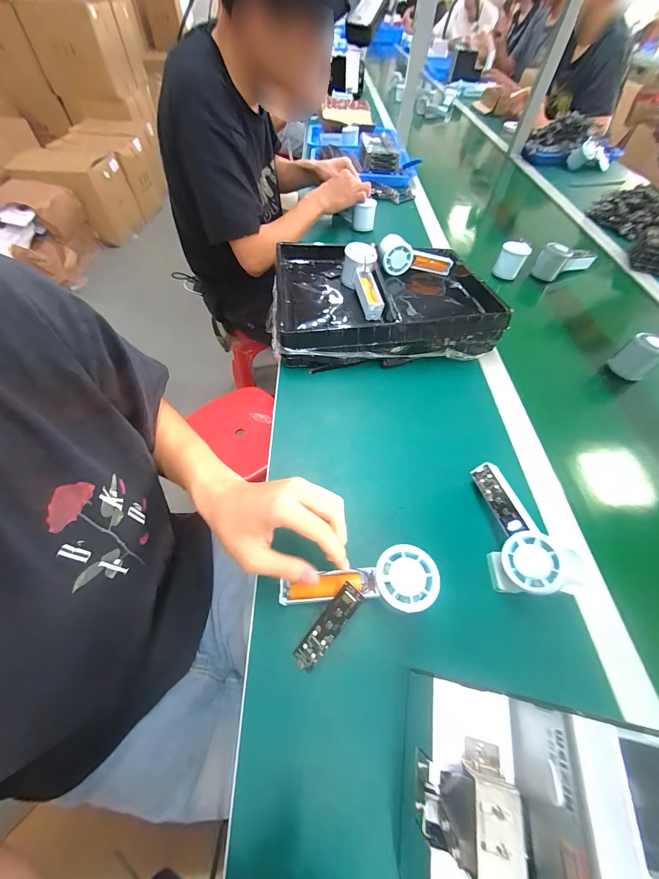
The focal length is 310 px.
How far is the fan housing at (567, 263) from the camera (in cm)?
70.0
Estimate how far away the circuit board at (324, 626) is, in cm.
28.7
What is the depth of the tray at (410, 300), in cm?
57.1
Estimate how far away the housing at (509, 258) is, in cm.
68.7
